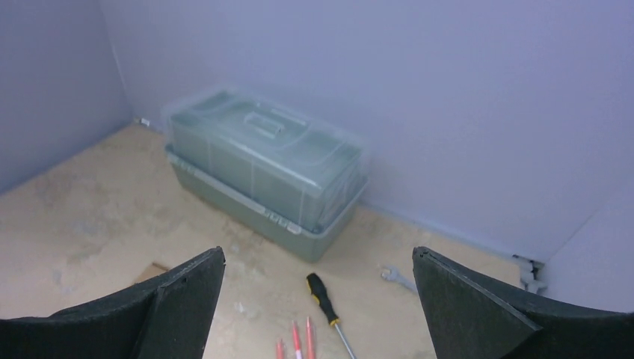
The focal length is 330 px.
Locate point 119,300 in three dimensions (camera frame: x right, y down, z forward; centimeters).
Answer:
(-5.1, 2.9, 8.1)

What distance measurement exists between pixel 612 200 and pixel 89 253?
3.213 ft

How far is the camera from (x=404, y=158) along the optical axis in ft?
2.327

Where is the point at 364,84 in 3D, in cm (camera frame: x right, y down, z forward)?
(8.3, -20.0, 64.9)

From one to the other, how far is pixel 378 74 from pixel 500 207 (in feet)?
1.249

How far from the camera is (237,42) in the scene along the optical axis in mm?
710

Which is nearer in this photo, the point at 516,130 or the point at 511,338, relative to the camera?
the point at 511,338

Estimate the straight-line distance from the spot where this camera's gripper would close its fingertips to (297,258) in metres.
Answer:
0.535

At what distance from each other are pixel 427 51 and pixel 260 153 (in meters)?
0.344

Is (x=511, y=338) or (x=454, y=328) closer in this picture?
(x=511, y=338)

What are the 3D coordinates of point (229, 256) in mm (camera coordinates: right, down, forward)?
(-188, 145, 654)

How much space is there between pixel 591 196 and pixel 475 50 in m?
0.352

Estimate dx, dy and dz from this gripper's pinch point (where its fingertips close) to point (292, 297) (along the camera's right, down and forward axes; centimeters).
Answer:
(-5.4, 18.3, 45.2)

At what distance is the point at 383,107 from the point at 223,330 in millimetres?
510

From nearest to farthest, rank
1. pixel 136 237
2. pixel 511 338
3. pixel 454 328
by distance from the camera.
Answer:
pixel 511 338 < pixel 454 328 < pixel 136 237

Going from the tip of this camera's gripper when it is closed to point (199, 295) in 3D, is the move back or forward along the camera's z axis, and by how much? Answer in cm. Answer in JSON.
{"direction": "back", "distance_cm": 3.5}

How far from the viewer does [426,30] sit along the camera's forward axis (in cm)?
54.9

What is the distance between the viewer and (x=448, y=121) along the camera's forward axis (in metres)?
0.625

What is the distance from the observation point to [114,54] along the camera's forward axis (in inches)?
34.62

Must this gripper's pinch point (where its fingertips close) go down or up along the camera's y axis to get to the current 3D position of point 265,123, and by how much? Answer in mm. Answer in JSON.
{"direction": "up", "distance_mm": 145}

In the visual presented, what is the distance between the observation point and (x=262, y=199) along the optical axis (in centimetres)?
60.7

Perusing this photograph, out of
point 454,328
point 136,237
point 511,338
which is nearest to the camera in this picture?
point 511,338

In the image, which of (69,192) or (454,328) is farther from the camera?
(69,192)

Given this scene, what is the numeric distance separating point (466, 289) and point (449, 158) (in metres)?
0.622

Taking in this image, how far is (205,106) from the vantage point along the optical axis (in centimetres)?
68.4

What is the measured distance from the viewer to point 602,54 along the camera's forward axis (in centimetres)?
47.5

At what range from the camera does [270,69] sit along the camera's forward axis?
0.717 meters
